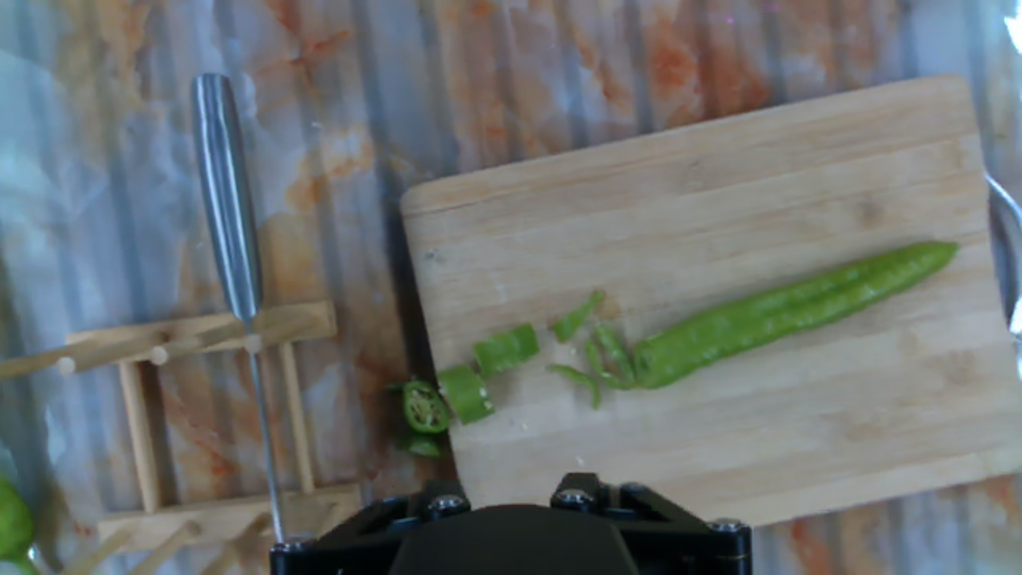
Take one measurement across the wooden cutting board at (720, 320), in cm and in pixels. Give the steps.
True size ~ 24.0 cm
Opposite edges: (681, 128), (762, 524)
Apparent size = sqrt((762 - 681)**2 + (524 - 128)**2) = 404 px
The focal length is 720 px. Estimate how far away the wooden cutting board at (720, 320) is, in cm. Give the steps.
Depth = focal length * true size / apparent size = 720 * 24.0 / 404 = 42.8 cm
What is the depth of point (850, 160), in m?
0.418
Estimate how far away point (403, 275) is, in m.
0.442
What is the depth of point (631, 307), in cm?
42.4
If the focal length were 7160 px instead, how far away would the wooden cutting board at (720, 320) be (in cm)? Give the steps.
Depth = focal length * true size / apparent size = 7160 * 24.0 / 404 = 425.3 cm
